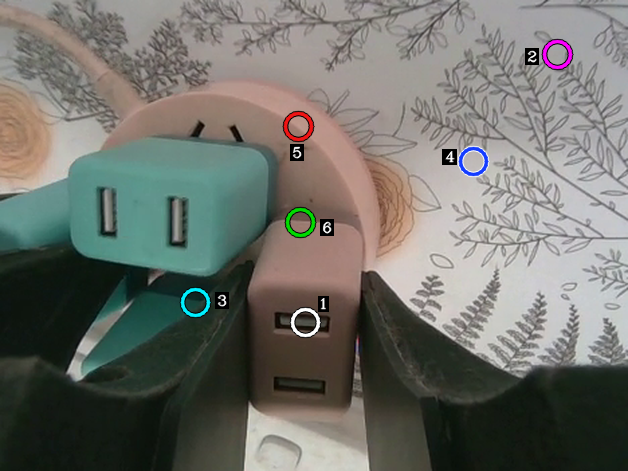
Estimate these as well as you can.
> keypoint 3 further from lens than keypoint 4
No
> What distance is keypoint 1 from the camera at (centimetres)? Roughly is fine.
12
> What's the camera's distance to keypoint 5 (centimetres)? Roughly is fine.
16
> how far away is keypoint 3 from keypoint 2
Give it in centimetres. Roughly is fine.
14
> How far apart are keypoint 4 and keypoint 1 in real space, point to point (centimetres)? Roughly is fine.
10
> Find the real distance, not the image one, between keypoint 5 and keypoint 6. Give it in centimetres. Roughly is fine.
3
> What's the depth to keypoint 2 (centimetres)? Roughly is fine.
17
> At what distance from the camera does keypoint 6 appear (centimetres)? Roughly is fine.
15
